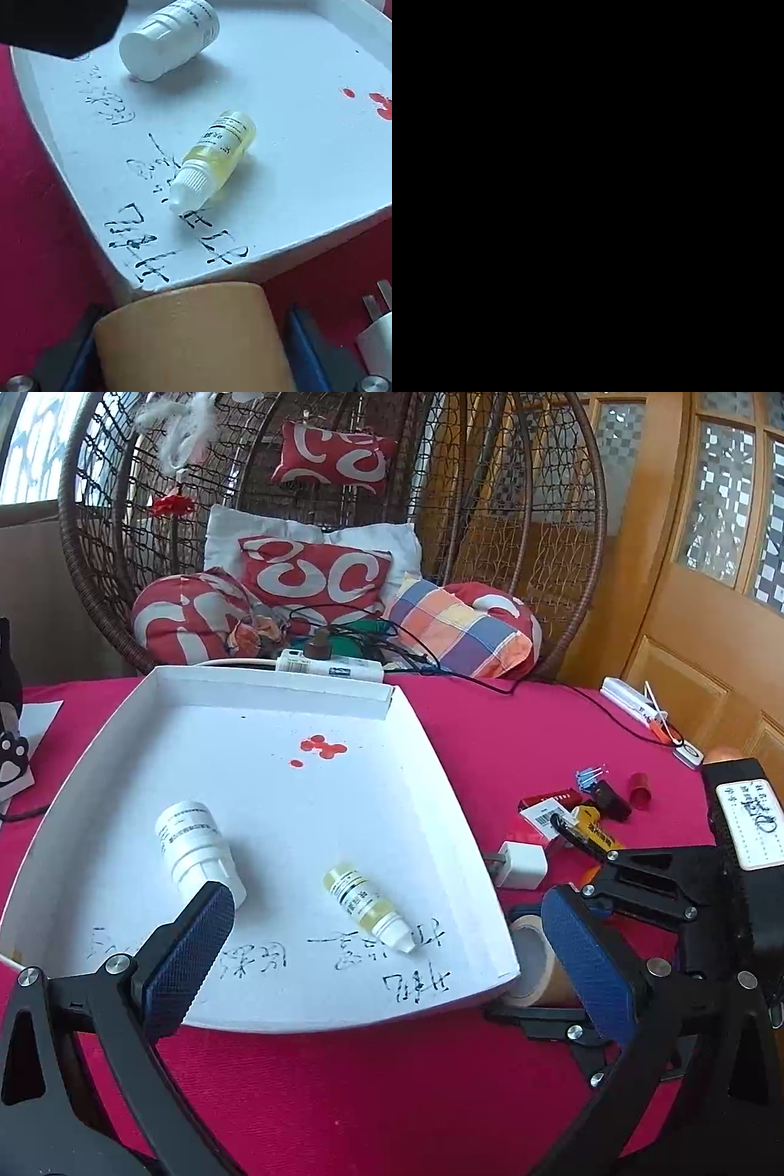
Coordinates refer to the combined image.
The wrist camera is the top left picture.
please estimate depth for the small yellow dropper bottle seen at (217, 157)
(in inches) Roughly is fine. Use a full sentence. Seen from the camera, the small yellow dropper bottle seen at (217, 157) lies at a depth of 6 inches.
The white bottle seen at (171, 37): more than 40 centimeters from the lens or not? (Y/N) N
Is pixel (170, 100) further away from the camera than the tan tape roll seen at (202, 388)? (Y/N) Y
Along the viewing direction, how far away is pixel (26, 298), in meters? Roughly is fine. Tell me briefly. The camera sees pixel (26, 298) at a depth of 0.13 meters.
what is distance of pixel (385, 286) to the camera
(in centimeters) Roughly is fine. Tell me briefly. Pixel (385, 286) has a depth from the camera of 13 centimeters.
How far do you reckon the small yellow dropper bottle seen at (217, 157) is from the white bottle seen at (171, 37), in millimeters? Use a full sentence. As the crow flies, the small yellow dropper bottle seen at (217, 157) to the white bottle seen at (171, 37) is 86 millimeters.
